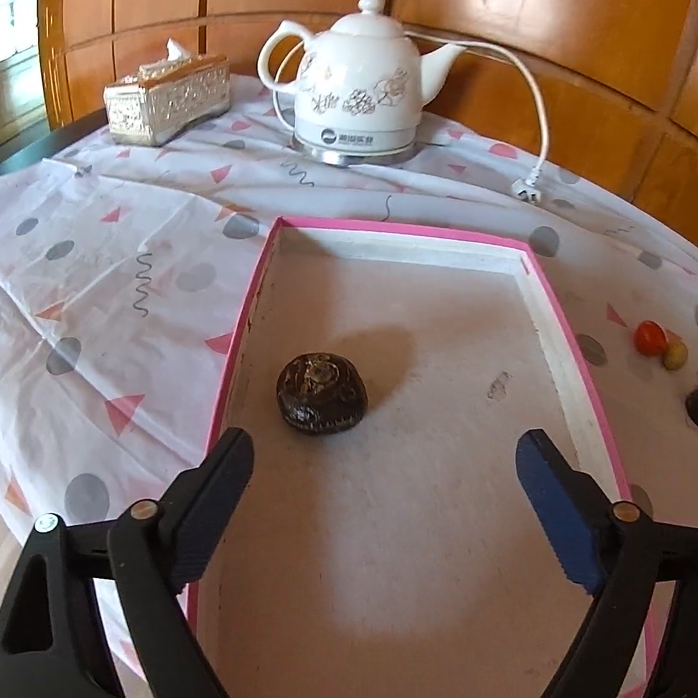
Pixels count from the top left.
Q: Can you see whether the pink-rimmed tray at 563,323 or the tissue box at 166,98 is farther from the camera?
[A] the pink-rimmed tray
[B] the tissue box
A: B
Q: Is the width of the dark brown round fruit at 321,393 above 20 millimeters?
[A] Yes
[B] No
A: A
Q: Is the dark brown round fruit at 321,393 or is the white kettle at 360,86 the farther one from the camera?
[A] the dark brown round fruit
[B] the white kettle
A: B
